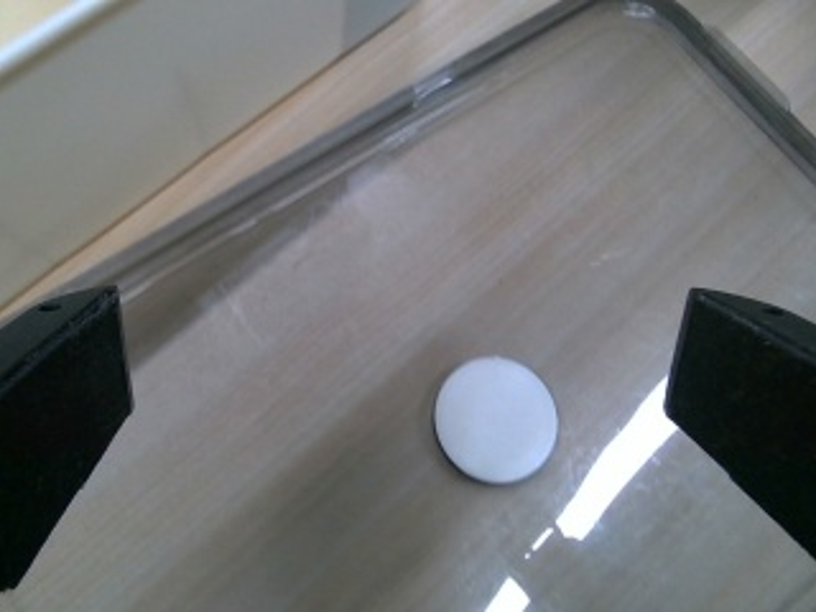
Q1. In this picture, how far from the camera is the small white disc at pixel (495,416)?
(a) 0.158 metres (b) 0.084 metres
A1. a

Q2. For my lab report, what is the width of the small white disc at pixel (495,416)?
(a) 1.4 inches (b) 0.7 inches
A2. a

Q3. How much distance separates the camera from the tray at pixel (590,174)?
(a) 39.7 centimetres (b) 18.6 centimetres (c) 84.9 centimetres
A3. b

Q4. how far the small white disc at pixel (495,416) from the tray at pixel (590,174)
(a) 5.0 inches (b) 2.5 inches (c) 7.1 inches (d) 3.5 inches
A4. d

